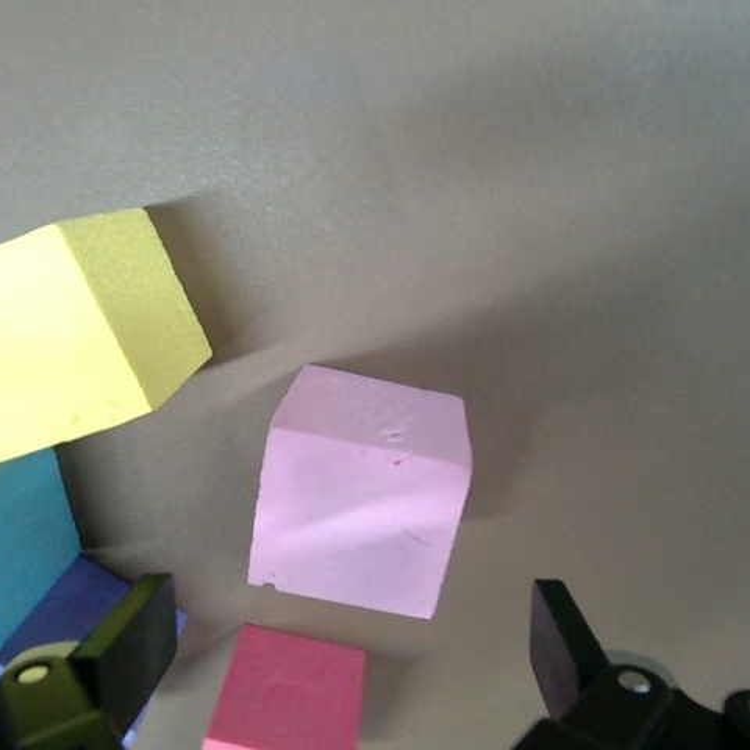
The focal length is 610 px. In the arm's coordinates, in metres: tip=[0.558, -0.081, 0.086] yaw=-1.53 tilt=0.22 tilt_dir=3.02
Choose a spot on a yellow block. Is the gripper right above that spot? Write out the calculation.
Yellow block: pixel (49, 339)
Going straight down, the gripper lands at: (363, 543)
Error right in the image ≈ -0.089 m
Error up in the image ≈ 0.070 m
Image right, in the arm's axes = (cos(yaw), sin(yaw)) = (cos(-1.53), sin(-1.53)) = (0.041, -0.999)
Image up, in the arm's axes = (-sin(yaw), cos(yaw)) = (0.999, 0.041)
Move = error right × image right + error up × image up = -0.089 × (0.041, -0.999) + 0.070 × (0.999, 0.041) = (0.066, 0.092) m
Target = tip + move = (0.558, -0.081) + (0.066, 0.092) = (0.624, 0.011) m
Length of the move = √(0.066² + 0.092²) = 0.113 m
Lined up (within 0.02 m)? 0.113 ≥ 0.02, so no
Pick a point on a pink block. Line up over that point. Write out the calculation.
Pink block: pixel (364, 483)
Going straight down, the gripper lands at: (363, 543)
Error right in the image ≈ 0.002 m
Error up in the image ≈ 0.022 m
Image right, in the arm's axes = (cos(yaw), sin(yaw)) = (cos(-1.53), sin(-1.53)) = (0.041, -0.999)
Image up, in the arm's axes = (-sin(yaw), cos(yaw)) = (0.999, 0.041)
Move = error right × image right + error up × image up = 0.002 × (0.041, -0.999) + 0.022 × (0.999, 0.041) = (0.022, -0.001) m
Target = tip + move = (0.558, -0.081) + (0.022, -0.001) = (0.580, -0.082) m
Length of the move = √(0.022² + (-0.001)²) = 0.022 m
Lined up before the move (within 0.02 m)? 0.022 ≥ 0.02, so no
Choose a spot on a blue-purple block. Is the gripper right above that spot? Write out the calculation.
Blue-purple block: pixel (86, 592)
Going straight down, the gripper lands at: (363, 543)
Error right in the image ≈ -0.124 m
Error up in the image ≈ -0.053 m
Image right, in the arm's axes = (cos(yaw), sin(yaw)) = (cos(-1.53), sin(-1.53)) = (0.041, -0.999)
Image up, in the arm's axes = (-sin(yaw), cos(yaw)) = (0.999, 0.041)
Move = error right × image right + error up × image up = -0.124 × (0.041, -0.999) + (-0.053) × (0.999, 0.041) = (-0.058, 0.122) m
Target = tip + move = (0.558, -0.081) + (-0.058, 0.122) = (0.500, 0.041) m
Length of the move = √((-0.058)² + 0.122²) = 0.135 m
Lined up (within 0.02 m)? 0.135 ≥ 0.02, so no
